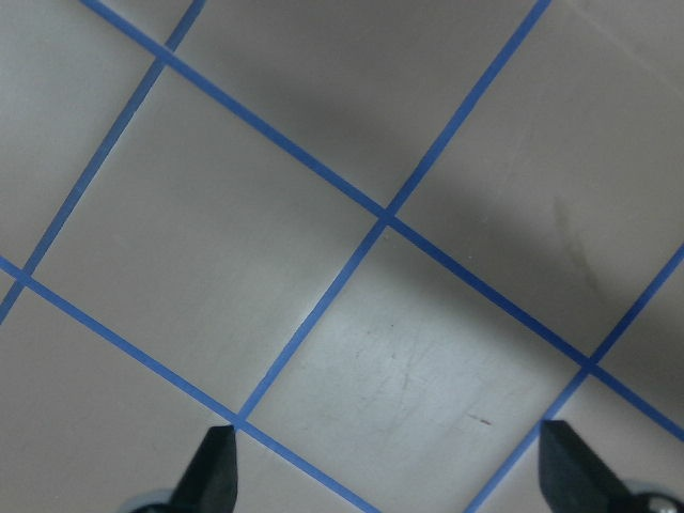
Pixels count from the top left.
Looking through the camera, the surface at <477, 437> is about forty-eight centimetres away.
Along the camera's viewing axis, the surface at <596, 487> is eleven centimetres out.
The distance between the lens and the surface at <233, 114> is forty-three centimetres.
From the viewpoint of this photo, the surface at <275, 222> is forty-five centimetres away.
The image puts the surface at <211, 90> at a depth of forty-three centimetres.
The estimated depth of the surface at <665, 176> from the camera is forty-four centimetres.
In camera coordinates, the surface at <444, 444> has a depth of forty-eight centimetres.
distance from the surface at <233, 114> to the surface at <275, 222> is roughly ten centimetres
